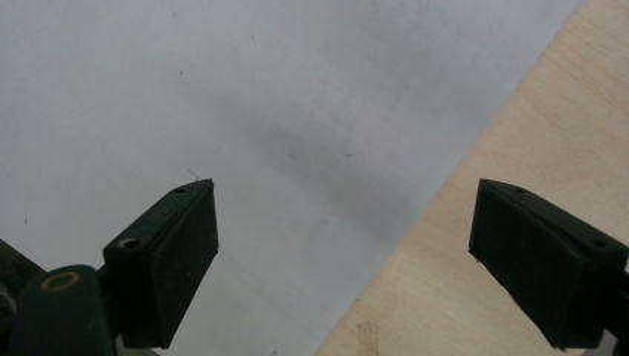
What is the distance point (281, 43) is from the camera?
15.6 centimetres

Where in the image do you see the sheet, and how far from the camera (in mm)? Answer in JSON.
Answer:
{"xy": [223, 89], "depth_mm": 162}

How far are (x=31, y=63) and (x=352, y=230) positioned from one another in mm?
195

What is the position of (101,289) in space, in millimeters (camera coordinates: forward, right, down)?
(61, -41, 22)

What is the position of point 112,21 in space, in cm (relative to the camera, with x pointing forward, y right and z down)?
(16.6, -10.5, -8.1)

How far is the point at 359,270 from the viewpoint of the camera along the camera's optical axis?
6.46 inches

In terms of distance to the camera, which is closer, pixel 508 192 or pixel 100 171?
pixel 508 192

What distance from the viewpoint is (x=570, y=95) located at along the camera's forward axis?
16.3 centimetres

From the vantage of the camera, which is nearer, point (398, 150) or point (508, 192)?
point (508, 192)

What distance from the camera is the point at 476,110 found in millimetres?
148

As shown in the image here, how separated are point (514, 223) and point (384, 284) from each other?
0.117m

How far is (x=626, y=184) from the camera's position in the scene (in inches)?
6.47

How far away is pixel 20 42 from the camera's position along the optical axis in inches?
6.85

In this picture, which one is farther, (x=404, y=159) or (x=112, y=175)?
(x=112, y=175)

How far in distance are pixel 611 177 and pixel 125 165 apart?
256 mm

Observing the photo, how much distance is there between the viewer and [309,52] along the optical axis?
155 millimetres

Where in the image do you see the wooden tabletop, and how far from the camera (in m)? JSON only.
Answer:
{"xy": [534, 140], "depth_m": 0.167}

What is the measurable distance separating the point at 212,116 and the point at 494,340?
19.8 cm

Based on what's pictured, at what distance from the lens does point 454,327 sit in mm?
183
